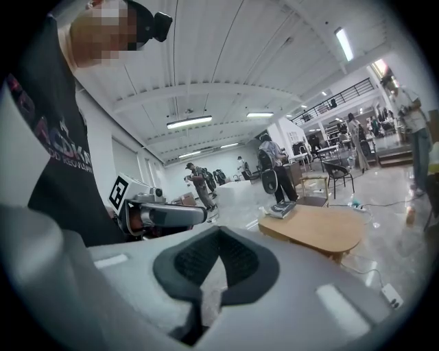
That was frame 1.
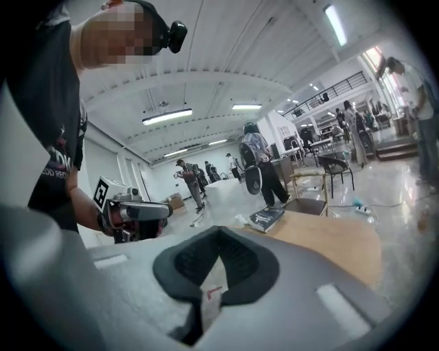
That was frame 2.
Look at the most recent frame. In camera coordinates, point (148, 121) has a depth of 1.94 metres.
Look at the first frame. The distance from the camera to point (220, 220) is 2.45 metres.
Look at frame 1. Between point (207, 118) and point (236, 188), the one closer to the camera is point (207, 118).
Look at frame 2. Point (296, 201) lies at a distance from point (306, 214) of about 0.31 metres.
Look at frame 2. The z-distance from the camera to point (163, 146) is 4.38 metres.
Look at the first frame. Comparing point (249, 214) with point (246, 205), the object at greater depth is point (246, 205).
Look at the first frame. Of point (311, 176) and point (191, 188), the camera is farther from point (191, 188).
